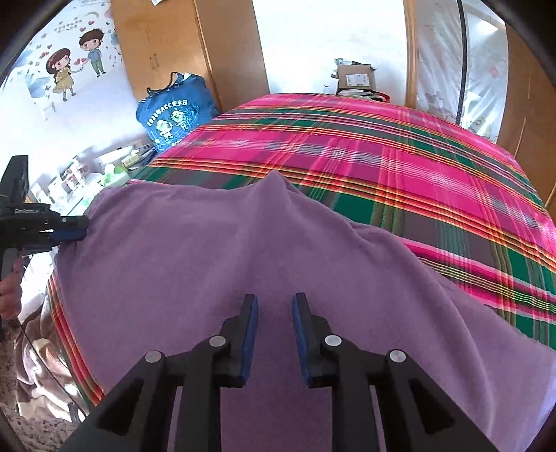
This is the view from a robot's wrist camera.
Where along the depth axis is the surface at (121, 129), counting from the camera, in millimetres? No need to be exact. 1129 millimeters.
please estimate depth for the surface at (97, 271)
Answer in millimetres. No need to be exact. 152 millimeters.
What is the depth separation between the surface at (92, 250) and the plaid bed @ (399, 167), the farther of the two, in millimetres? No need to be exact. 44 millimeters.
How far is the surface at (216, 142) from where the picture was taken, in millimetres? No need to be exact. 321 millimeters.
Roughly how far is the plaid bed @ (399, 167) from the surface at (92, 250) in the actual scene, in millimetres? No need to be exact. 361 millimeters.
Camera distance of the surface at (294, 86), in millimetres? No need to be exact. 1197 millimeters.
